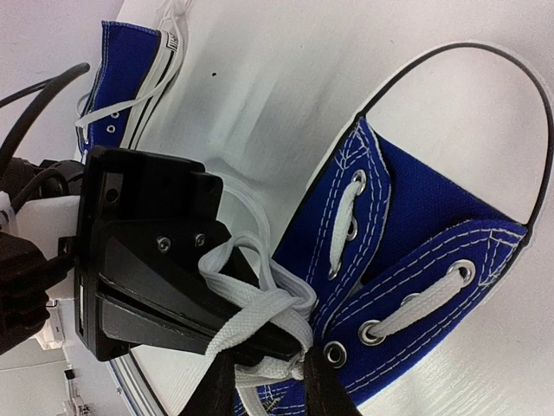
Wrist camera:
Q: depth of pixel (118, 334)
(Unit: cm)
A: 10.4 centimeters
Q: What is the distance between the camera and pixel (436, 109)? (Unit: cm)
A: 8.1 centimeters
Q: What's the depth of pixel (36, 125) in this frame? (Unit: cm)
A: 45.3 centimeters
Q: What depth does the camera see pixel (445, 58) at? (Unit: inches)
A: 3.1 inches
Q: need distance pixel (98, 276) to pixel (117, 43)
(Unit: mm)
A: 215 millimeters
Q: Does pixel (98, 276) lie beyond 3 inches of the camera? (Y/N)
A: Y
